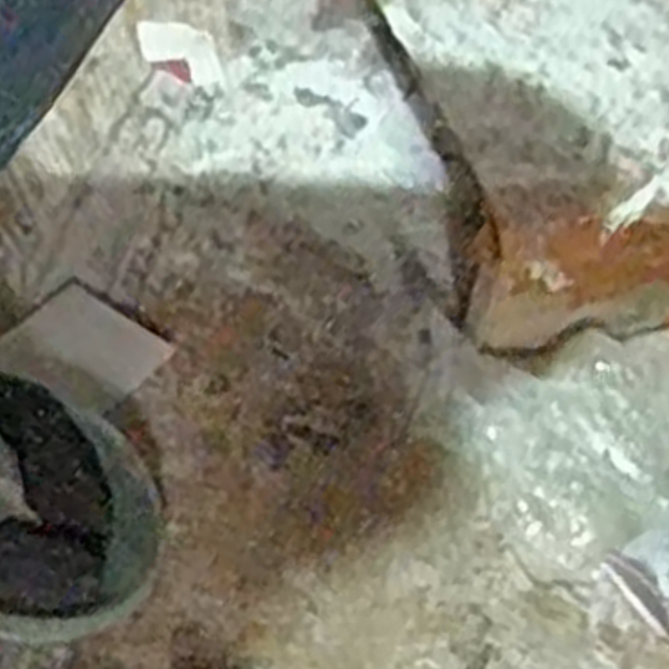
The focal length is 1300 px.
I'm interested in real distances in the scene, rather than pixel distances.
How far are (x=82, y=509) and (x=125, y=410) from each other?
0.237 feet

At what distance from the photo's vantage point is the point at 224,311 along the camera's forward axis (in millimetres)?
598

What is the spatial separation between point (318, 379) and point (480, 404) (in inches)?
2.91

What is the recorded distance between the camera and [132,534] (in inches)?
19.33

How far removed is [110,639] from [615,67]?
33.0cm

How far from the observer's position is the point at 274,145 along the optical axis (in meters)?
0.675

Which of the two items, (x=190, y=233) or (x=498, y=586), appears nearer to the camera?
(x=498, y=586)

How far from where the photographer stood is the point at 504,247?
528 mm

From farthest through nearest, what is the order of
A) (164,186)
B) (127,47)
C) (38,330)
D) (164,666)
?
(127,47) → (164,186) → (38,330) → (164,666)

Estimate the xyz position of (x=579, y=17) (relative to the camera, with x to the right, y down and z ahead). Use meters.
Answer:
(0.112, -0.143, 0.610)

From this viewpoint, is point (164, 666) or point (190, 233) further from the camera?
point (190, 233)

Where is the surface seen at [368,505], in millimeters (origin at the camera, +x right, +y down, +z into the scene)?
(14, 70, 531)

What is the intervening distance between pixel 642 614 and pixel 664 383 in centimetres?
12.8

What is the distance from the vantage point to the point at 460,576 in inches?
20.18

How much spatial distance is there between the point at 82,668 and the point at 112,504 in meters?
0.063

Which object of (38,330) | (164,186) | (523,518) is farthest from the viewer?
(164,186)

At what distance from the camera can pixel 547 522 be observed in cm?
52.4

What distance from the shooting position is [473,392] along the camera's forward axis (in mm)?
557

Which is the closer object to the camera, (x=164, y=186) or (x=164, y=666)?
(x=164, y=666)

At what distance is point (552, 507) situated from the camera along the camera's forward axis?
1.733 ft

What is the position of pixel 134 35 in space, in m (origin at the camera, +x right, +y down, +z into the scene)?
(-0.106, -0.157, 0.716)

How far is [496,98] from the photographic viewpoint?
0.566 m

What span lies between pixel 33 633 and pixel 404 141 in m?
0.325
